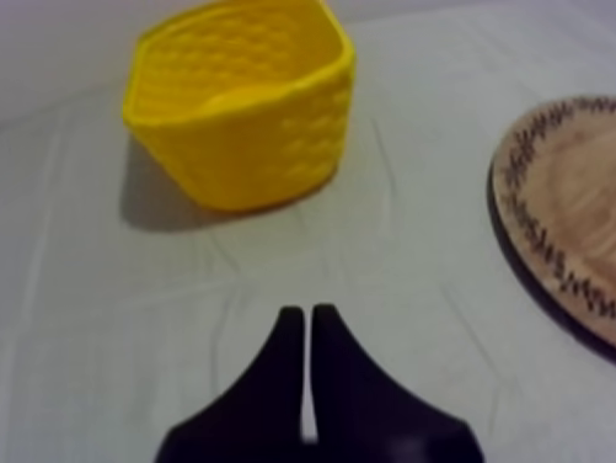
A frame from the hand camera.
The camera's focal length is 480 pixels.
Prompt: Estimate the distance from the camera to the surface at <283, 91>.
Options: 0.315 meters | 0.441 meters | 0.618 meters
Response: 0.315 meters

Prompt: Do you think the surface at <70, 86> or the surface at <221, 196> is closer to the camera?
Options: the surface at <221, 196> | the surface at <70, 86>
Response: the surface at <221, 196>

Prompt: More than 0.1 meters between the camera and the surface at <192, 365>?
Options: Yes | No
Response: Yes

